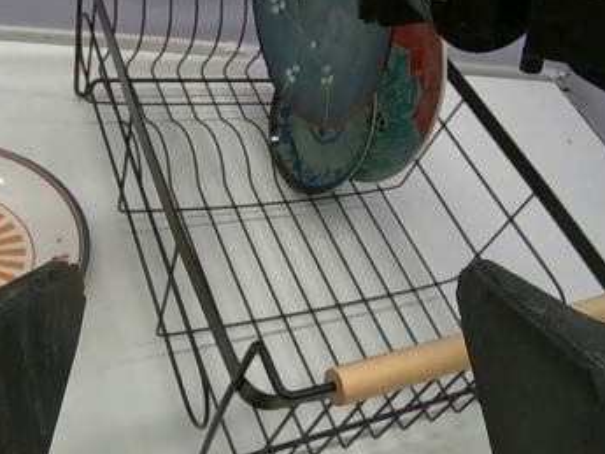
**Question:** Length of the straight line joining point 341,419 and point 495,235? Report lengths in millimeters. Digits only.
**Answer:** 279

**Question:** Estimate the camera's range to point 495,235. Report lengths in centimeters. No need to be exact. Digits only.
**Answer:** 70

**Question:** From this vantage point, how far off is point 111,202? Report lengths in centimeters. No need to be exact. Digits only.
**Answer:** 58

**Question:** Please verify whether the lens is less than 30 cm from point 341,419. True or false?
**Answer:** False.

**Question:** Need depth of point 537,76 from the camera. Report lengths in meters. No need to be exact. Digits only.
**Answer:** 0.99

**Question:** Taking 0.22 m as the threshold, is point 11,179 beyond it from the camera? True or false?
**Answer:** True.

